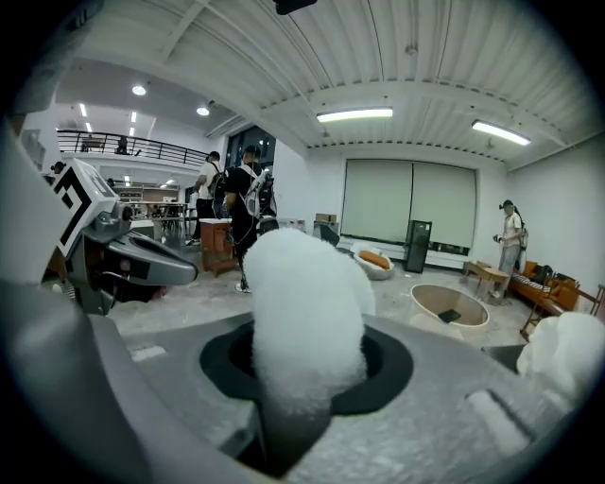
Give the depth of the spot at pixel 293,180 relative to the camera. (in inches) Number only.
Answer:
170.0
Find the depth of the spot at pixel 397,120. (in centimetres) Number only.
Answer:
200.6
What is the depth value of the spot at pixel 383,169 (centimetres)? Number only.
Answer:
330.3
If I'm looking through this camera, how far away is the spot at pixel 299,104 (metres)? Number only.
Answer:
1.883
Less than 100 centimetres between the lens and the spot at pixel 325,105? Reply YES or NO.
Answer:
NO
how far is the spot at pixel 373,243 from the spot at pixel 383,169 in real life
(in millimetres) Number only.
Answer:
1977
